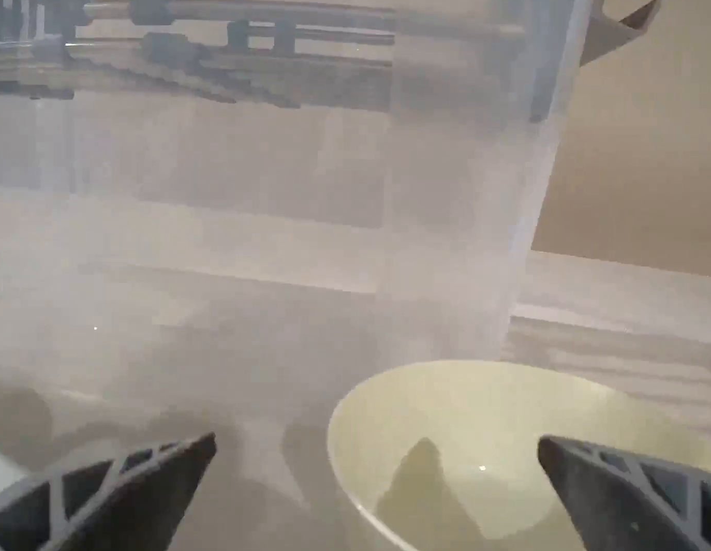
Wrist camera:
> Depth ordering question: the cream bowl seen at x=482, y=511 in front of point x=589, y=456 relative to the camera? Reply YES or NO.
NO
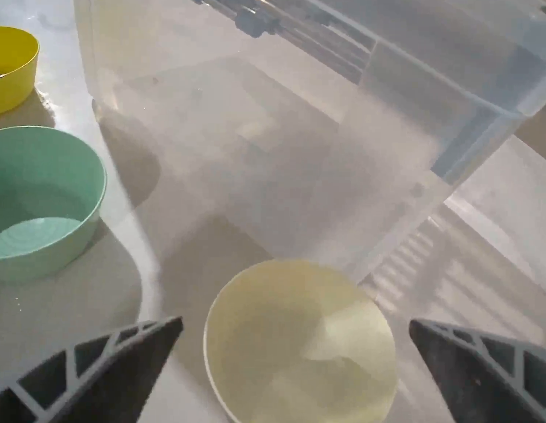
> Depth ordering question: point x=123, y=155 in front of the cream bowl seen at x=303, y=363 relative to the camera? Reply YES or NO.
NO
